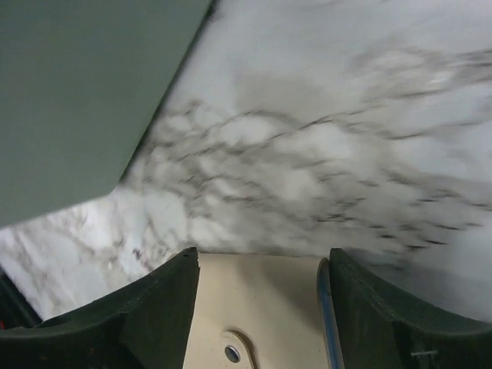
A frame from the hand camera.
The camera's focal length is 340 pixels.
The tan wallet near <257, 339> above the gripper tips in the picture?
No.

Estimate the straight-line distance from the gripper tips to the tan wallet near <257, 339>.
Close to 2 in.

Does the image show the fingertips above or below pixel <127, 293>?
In the image, the fingertips are above pixel <127, 293>.

